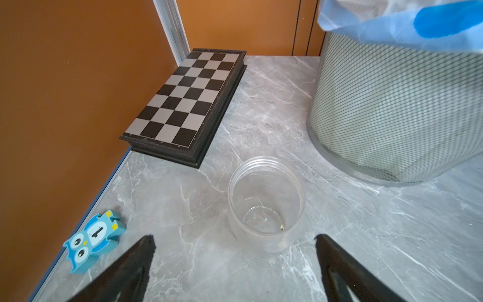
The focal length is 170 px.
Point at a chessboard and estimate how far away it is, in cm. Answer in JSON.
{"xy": [171, 131], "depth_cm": 31.1}
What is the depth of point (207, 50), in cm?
46.4
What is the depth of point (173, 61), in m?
0.53
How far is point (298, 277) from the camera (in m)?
0.20
